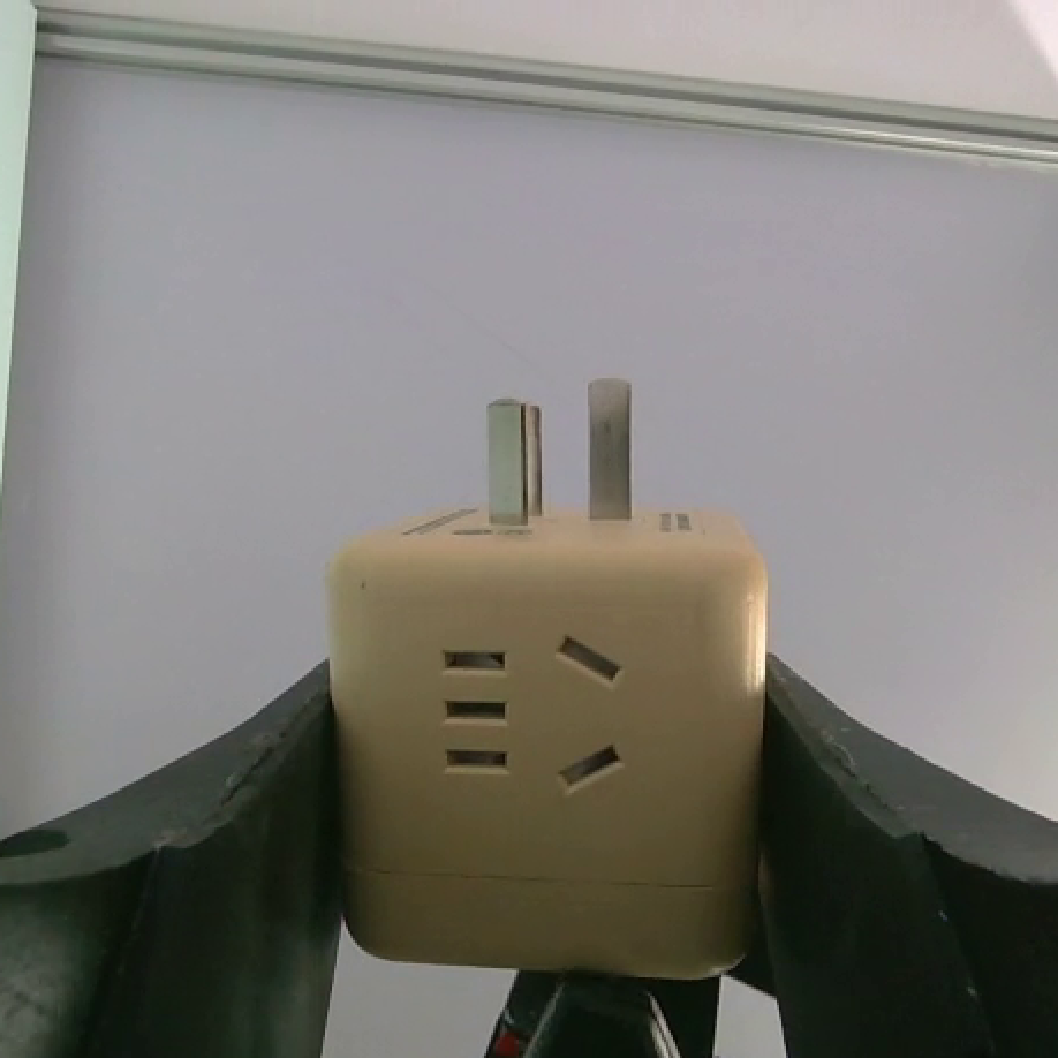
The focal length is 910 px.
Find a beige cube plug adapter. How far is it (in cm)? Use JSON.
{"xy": [547, 678], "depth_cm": 10.6}
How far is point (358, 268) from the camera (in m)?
0.747
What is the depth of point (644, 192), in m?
0.770
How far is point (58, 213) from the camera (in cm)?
71.2
